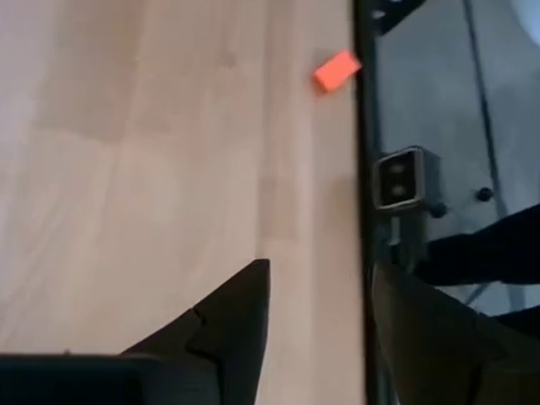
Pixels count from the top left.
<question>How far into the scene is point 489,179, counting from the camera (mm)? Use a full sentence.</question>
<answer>The camera is separated from point 489,179 by 2015 millimetres.</answer>
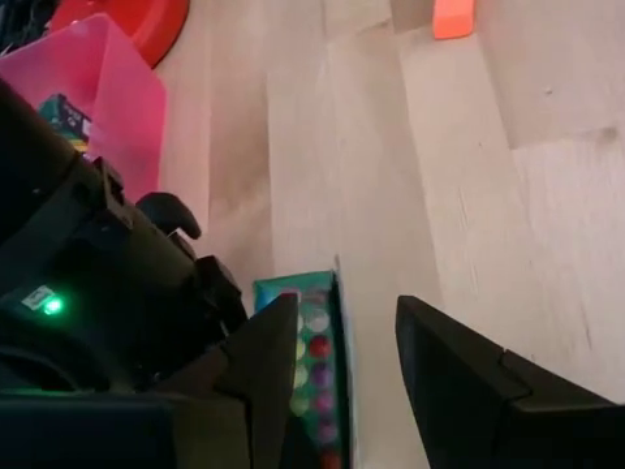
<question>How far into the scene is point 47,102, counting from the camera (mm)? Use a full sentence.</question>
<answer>The camera is separated from point 47,102 by 270 millimetres.</answer>
